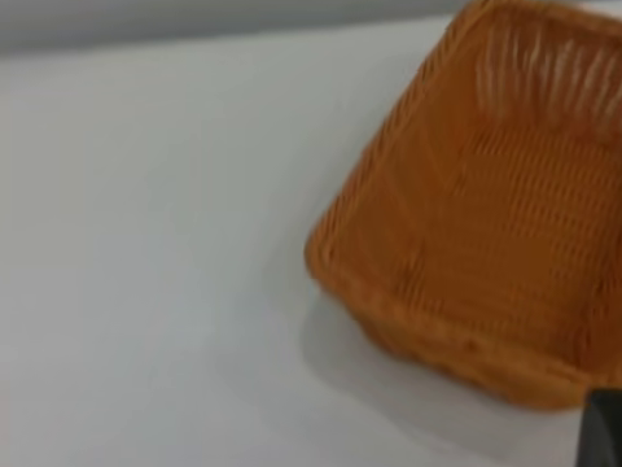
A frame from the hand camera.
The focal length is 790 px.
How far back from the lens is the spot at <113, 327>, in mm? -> 603
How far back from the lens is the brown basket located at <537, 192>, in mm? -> 614
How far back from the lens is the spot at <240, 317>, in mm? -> 593
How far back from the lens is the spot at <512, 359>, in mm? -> 434
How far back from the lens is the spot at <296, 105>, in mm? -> 705
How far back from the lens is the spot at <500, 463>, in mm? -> 504
